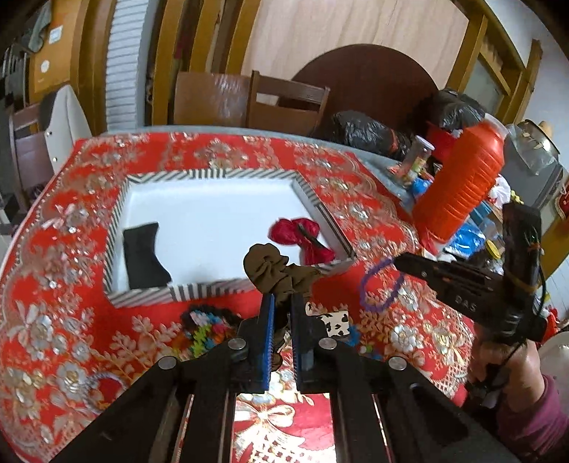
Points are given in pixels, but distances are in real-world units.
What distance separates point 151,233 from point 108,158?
1.109ft

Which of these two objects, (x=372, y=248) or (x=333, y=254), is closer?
(x=333, y=254)

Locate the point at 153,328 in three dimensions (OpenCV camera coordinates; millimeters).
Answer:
(-144, 105, 200)

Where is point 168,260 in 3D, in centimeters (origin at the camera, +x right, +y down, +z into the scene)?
(-15.1, 3.7, 26.5)

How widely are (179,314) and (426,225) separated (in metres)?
0.507

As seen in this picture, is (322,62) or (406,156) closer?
(406,156)

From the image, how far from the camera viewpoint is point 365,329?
10.60 inches

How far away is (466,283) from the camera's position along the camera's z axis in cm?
14.5

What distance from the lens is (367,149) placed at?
0.918 m

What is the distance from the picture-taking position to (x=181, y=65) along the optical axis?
0.829m

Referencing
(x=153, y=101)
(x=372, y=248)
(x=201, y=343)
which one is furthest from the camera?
(x=153, y=101)

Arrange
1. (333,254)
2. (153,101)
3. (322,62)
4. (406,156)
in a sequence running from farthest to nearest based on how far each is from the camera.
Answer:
(322,62) > (153,101) > (406,156) > (333,254)

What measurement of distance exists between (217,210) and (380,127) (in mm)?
927

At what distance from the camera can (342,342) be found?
77 mm

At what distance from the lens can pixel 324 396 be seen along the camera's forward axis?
7.63 inches

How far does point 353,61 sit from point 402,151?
0.580 m

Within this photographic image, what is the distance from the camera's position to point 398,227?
0.473 metres

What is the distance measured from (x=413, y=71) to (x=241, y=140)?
1.269 metres

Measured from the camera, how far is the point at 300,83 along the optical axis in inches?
34.92

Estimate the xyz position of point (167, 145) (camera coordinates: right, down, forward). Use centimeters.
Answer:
(-29.1, -21.8, 48.0)

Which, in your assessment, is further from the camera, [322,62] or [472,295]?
[322,62]

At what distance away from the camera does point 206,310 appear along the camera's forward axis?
0.227 m

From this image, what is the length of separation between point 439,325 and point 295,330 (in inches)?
14.16
